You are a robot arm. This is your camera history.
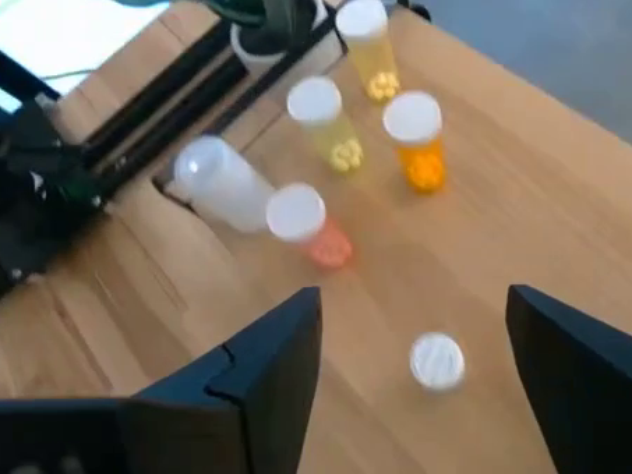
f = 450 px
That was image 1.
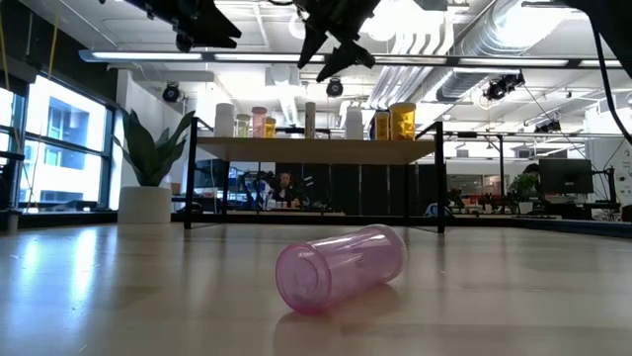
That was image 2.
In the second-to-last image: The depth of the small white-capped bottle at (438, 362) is sixteen centimetres.
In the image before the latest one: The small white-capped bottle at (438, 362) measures two centimetres across.
